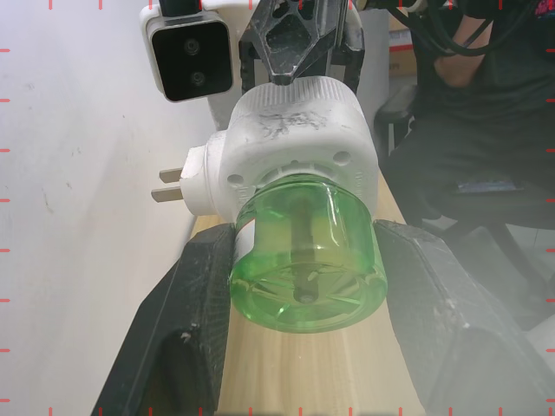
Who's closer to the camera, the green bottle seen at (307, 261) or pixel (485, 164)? the green bottle seen at (307, 261)
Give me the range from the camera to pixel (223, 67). 17.7cm
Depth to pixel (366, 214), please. 9.0cm
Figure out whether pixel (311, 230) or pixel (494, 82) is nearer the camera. pixel (311, 230)
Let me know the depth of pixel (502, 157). 88.7cm
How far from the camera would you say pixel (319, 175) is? 9.8cm
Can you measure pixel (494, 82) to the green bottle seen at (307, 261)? 100.4cm
